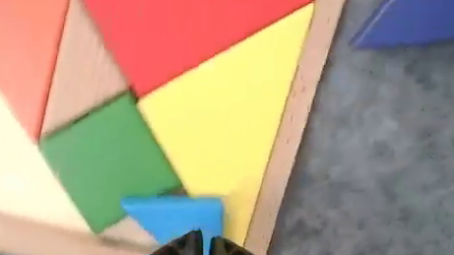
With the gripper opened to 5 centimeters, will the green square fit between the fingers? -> yes
